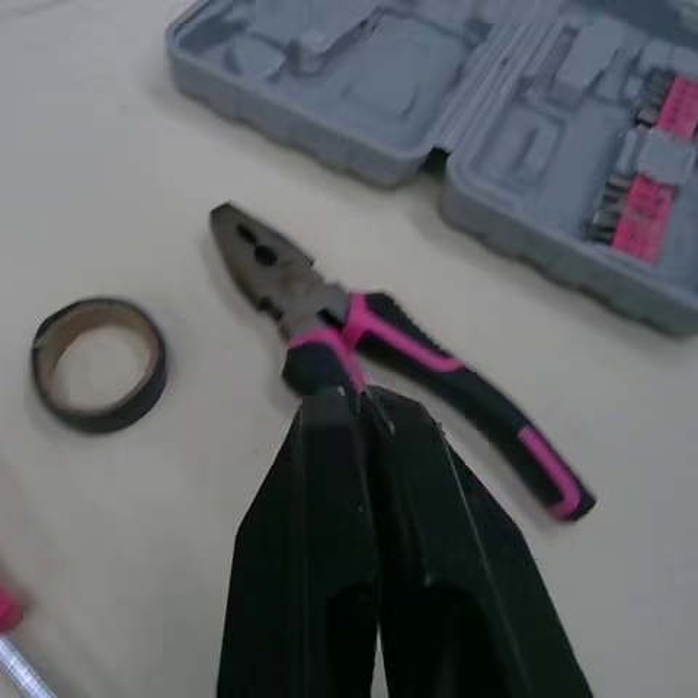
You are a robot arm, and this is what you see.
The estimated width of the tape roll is 4.1 centimeters.
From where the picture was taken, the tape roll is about 18.9 centimeters away.
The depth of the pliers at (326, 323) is 19.1 centimeters.
